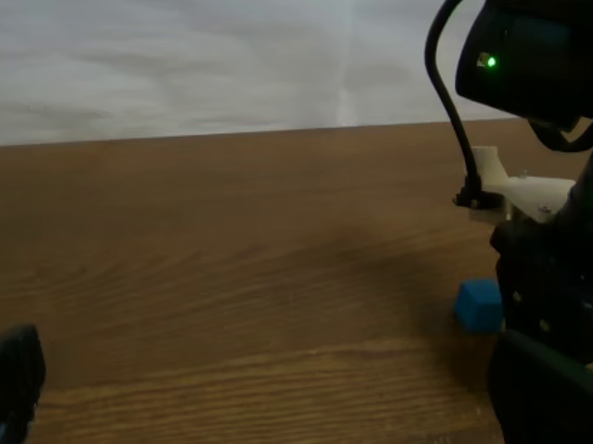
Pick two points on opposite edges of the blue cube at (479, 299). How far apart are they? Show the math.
Real size ≈ 3.9 cm
Edge pixels: (479, 279), (479, 332)
Size in the image = 332 − 279 = 53 px
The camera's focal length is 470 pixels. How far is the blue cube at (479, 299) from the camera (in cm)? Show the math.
Depth = focal length × real size ÷ size in the image = 470 × 3.9 ÷ 53 = 34.6 cm
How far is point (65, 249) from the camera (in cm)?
41.6
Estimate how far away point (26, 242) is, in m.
0.423
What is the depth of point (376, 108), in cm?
68.0
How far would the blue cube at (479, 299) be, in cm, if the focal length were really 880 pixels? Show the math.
Depth = focal length × real size ÷ size in the image = 880 × 3.9 ÷ 53 = 64.8 cm
